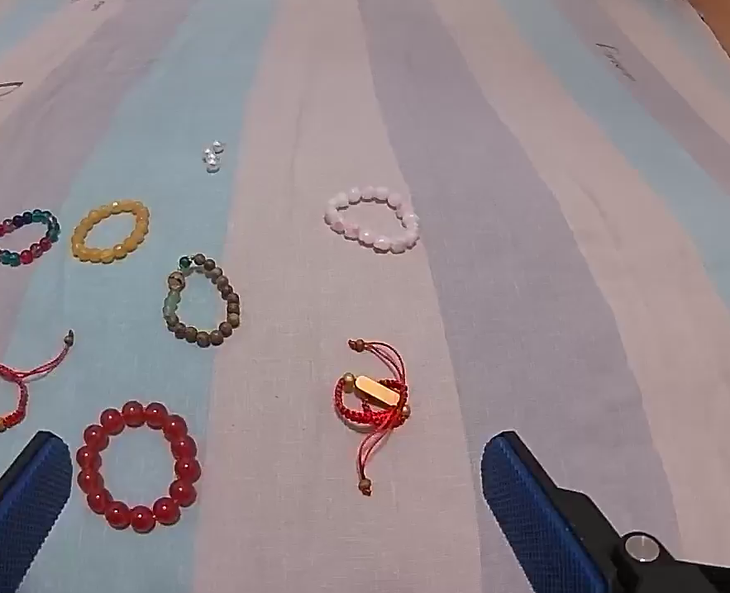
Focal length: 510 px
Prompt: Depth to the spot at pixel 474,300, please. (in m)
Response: Around 0.357 metres.

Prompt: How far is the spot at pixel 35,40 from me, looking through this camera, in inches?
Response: Around 25.2 inches.

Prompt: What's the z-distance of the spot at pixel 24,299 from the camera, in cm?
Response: Around 30.1 centimetres.

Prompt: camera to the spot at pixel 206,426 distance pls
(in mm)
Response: Around 269 millimetres.

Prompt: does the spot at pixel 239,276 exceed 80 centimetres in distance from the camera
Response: No.

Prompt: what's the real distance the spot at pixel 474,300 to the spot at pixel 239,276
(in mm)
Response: Around 165 millimetres.

